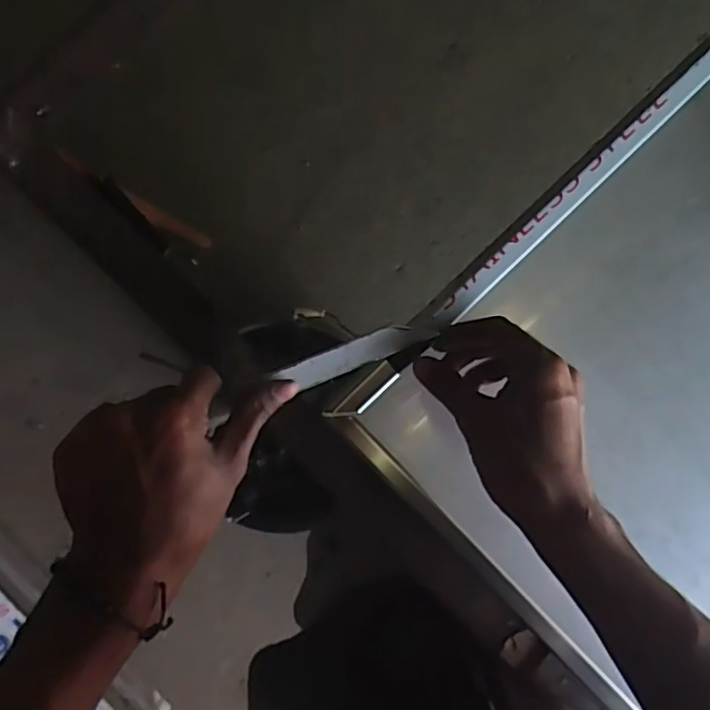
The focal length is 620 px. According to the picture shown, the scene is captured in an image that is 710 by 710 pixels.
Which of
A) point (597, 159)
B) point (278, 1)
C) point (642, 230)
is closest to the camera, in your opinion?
point (597, 159)

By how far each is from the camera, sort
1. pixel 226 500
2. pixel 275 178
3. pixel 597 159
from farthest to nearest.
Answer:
1. pixel 275 178
2. pixel 597 159
3. pixel 226 500

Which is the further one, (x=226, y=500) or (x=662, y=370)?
(x=662, y=370)

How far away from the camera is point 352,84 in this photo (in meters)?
1.169

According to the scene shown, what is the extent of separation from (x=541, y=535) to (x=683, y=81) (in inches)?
12.30

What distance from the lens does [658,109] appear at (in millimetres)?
412

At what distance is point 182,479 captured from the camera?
0.319 metres

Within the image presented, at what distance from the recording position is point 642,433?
1.564 feet

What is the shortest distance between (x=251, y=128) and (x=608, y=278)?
901 millimetres

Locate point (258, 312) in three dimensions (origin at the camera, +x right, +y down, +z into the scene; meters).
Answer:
(-0.200, -0.088, 1.283)

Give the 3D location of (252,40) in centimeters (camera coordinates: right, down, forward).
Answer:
(-18.7, -57.6, 113.5)

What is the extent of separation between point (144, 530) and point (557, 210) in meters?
0.321

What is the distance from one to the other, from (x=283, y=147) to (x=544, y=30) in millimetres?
550

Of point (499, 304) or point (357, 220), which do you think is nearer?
point (499, 304)

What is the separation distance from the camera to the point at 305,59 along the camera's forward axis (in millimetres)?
1154

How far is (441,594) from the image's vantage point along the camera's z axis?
509 millimetres

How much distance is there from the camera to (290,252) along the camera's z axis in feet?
4.137

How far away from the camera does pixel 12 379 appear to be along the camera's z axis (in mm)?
1324

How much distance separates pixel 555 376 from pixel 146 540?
233 mm

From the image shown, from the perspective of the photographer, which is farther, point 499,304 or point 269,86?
point 269,86

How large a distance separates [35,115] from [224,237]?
32.17 inches

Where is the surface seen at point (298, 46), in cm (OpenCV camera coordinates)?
(-10.4, -57.0, 114.3)

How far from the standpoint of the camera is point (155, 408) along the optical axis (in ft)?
1.049
